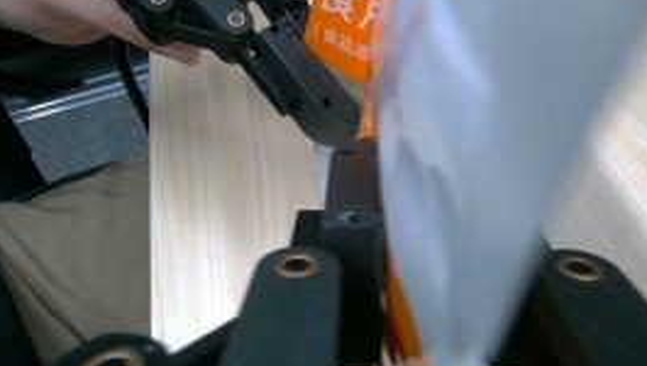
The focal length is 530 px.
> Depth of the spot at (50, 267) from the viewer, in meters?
0.366
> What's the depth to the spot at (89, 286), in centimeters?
35.7
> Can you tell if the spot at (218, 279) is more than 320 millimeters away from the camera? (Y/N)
N
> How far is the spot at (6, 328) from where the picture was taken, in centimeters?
33.9
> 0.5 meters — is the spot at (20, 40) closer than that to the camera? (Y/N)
N
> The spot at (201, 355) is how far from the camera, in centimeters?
6.3
